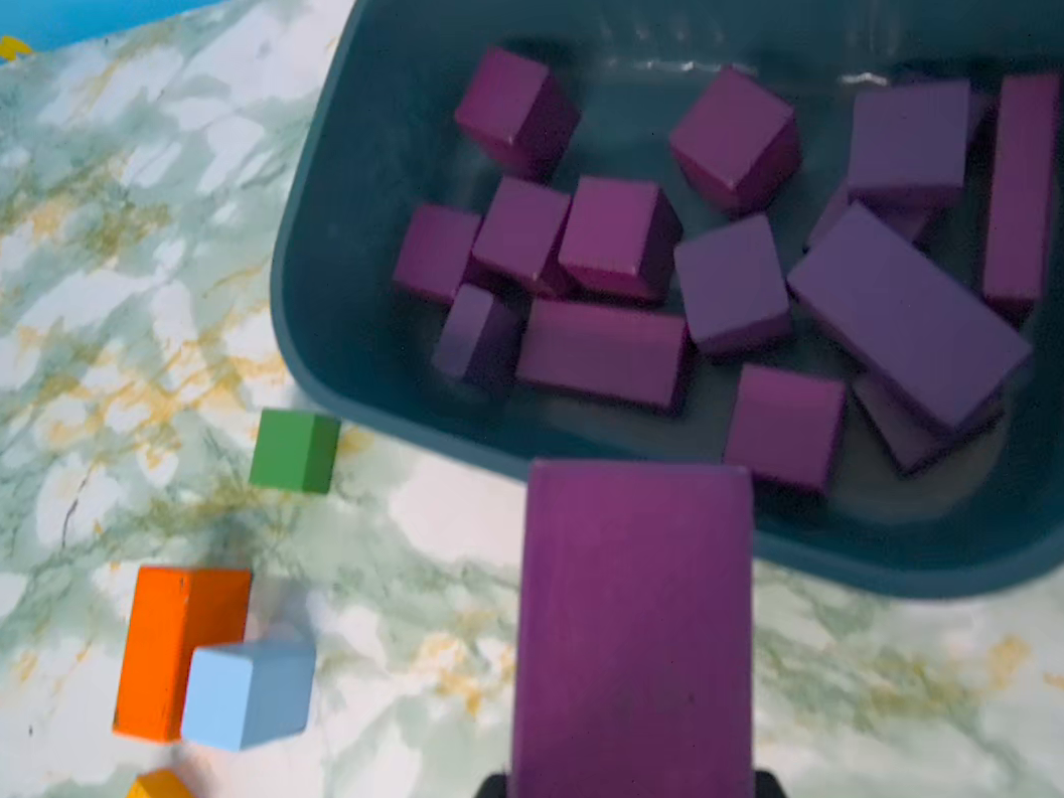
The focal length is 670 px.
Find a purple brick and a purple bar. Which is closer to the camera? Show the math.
Purple brick: pixel (913, 325), depth ~ 17.8 cm
Purple bar: pixel (631, 778), depth ~ 8.0 cm
Comparison: 8.0 < 17.8
Closer: purple bar
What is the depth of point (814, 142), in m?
0.23
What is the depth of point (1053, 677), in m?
0.18
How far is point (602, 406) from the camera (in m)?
0.23
